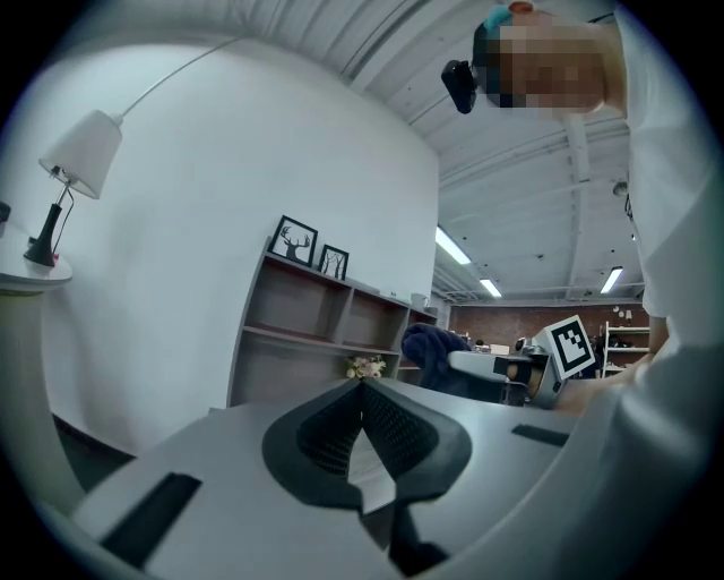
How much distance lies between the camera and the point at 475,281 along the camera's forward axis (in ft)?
11.125

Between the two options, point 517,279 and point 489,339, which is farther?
point 489,339

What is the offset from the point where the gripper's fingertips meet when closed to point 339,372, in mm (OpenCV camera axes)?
(-105, 295, 580)

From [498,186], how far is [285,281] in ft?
7.489

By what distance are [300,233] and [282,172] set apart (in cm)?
30.0

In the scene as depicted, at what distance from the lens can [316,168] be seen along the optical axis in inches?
26.78

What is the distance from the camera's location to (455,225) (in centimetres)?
226.9

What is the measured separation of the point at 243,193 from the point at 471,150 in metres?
1.947

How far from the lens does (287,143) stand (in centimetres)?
60.3

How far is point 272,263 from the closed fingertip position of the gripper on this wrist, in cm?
54.0

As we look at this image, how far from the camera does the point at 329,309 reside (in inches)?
27.22

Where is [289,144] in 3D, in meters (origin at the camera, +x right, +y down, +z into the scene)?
(-0.339, -0.680, 0.607)

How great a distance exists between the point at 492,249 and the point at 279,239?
3181mm

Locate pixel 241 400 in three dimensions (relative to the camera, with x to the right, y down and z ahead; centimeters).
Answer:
(-43.3, 39.2, 47.2)

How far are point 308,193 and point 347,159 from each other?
0.344 m

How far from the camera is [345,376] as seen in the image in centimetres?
70.3

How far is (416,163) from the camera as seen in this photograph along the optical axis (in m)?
1.115

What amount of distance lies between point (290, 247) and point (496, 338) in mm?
4700

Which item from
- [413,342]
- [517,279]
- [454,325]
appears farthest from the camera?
[454,325]

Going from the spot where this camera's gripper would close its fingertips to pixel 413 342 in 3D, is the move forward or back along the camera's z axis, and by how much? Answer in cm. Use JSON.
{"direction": "forward", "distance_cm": 12.2}

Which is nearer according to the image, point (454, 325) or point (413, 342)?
point (413, 342)

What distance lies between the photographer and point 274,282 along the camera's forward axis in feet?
1.897

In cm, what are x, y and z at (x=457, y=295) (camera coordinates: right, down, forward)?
(225.5, 9.0, 373.1)

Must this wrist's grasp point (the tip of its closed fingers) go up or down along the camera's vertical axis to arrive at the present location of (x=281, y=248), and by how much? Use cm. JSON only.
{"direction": "up", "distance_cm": 19.9}

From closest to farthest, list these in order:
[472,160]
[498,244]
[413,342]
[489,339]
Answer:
[413,342] < [472,160] < [498,244] < [489,339]

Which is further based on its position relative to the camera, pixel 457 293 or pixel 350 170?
pixel 457 293

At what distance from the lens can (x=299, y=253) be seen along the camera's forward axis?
0.577 m
